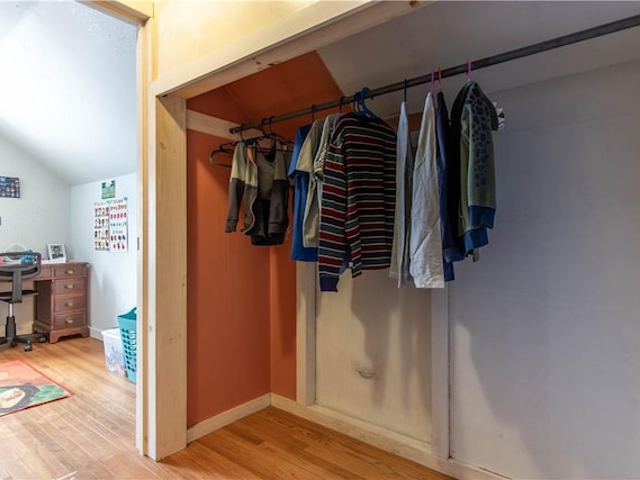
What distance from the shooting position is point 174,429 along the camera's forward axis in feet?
6.56

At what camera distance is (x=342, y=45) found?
5.77 ft

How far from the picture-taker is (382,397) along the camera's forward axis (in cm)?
207

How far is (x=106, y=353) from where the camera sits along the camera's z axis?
3.26 meters

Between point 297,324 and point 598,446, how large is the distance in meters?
1.54

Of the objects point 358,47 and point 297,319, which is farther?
point 297,319

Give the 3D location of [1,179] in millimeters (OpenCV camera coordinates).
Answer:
(-3318, -634, 4188)

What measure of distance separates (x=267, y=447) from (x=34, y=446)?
121 centimetres

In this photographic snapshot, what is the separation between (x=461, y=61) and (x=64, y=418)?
2.90 metres

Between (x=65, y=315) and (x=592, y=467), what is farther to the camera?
(x=65, y=315)

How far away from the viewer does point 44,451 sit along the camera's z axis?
6.68ft

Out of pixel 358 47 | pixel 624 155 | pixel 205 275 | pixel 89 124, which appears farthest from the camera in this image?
pixel 89 124

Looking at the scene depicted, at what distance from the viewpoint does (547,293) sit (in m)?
1.56

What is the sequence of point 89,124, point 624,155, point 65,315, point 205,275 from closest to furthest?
point 624,155 < point 205,275 < point 89,124 < point 65,315

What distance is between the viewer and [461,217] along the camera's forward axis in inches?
51.8

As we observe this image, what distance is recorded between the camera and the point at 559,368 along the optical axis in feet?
5.02

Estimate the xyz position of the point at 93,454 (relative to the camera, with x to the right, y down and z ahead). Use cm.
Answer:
(-113, 108, 200)

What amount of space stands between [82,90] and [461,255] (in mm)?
2942

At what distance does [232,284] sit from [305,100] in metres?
1.13

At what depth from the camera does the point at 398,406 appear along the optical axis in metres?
2.01

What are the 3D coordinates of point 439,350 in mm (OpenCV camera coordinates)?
(553, 510, 1801)

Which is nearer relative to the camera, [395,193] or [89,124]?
[395,193]

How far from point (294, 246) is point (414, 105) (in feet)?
2.94
